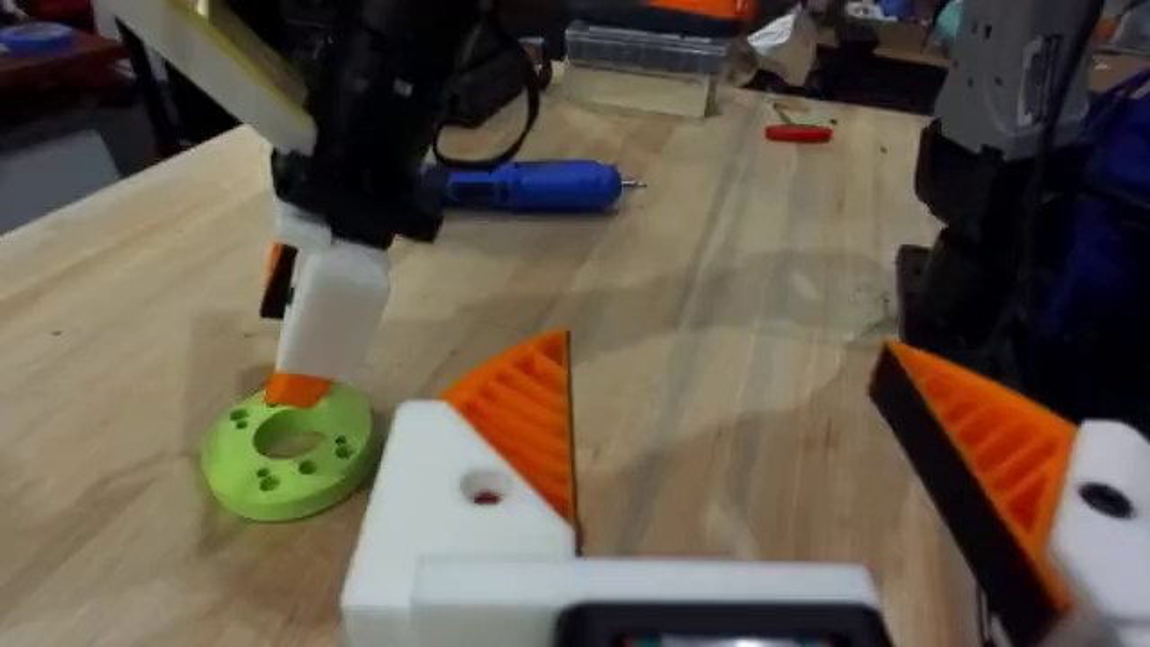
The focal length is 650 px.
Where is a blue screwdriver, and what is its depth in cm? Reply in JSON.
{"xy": [552, 186], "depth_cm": 57.9}
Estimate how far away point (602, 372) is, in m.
0.43
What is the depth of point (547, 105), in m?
0.84
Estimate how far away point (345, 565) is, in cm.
31.5
